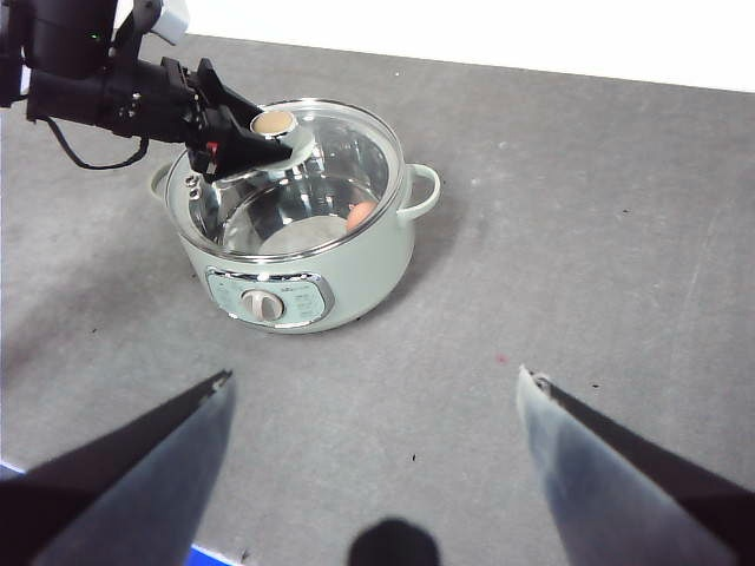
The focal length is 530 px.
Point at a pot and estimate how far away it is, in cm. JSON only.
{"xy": [319, 203], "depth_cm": 64.8}
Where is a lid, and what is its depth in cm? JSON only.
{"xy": [284, 211], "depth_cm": 64.7}
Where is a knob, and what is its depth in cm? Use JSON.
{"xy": [266, 305], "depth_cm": 49.8}
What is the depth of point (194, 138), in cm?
45.3
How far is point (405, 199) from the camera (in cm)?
52.1
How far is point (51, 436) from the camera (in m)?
0.52
